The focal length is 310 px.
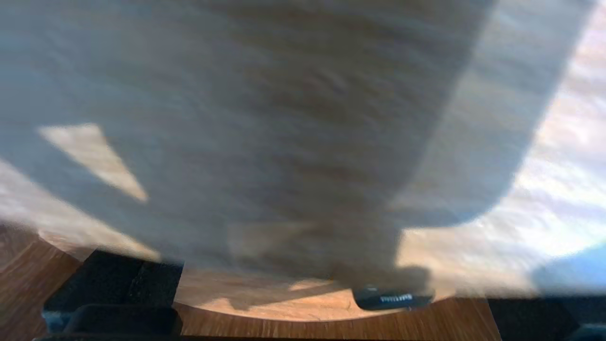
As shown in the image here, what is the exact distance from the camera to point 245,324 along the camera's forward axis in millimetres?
197

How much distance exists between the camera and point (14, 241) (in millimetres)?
154

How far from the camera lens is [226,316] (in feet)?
0.654

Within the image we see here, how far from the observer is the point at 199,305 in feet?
0.647

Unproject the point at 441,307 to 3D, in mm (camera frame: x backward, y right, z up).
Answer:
(-191, 86, -85)

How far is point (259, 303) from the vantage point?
19.5cm

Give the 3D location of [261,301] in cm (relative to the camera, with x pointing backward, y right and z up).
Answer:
(-19.3, -2.7, -8.1)

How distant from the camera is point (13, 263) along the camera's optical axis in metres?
0.154

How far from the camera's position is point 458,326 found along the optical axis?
0.585 feet

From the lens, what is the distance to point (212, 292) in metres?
0.189

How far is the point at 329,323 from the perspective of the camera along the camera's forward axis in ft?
0.663
